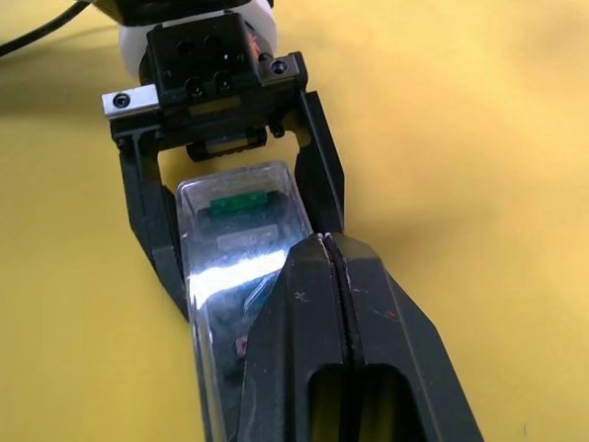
viewer distance to the point at column 240, row 267:
114 millimetres
depth offset the point at column 206, row 102 relative to the point at column 394, row 332:
68 millimetres
the point at column 151, row 206 vs the point at column 317, row 290 nearer camera:
The point at column 317, row 290
the point at column 276, row 209 compared to the point at column 332, row 285, nearer:
The point at column 332, row 285
the point at column 151, row 206 to the point at column 240, row 267 dist:
42 millimetres
